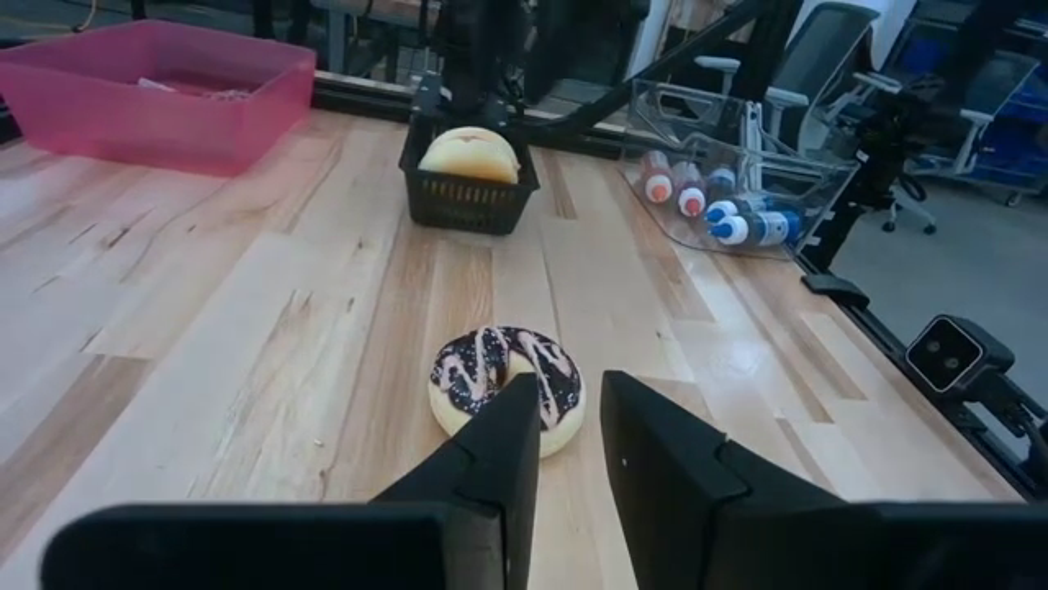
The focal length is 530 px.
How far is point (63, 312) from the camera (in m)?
0.290
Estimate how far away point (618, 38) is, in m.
0.332
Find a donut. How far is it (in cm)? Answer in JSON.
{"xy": [496, 353], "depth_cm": 29.0}
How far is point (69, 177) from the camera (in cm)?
40.7
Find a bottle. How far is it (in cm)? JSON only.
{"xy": [765, 228], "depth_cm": 53.5}
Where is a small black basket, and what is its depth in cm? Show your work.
Position in the image: (464, 204)
Opposite edges: (400, 165), (527, 196)
Apparent size = sqrt((527 - 400)^2 + (196 - 165)^2) = 131 px
Actual size: about 10.4 cm
Depth = focal length * actual size / apparent size = 530 * 10.4 / 131 = 42.1 cm
